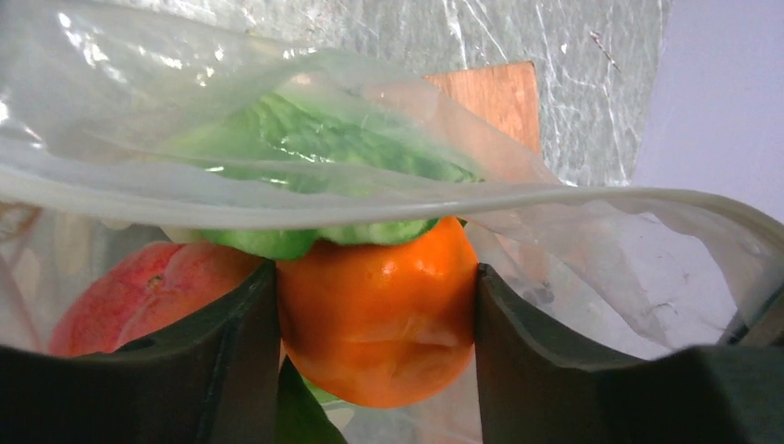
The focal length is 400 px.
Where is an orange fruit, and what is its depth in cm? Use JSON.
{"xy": [376, 301], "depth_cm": 10.7}
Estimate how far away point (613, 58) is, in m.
0.541
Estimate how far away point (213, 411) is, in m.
0.079
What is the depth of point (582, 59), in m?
0.490
